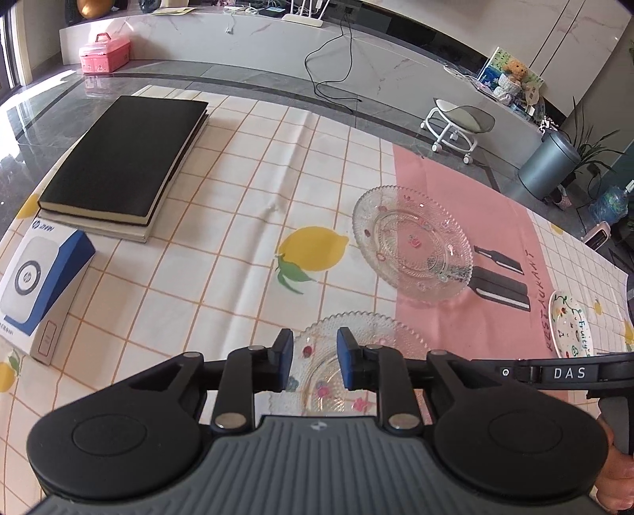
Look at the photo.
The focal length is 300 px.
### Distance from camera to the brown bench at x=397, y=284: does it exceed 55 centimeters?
no brown bench visible

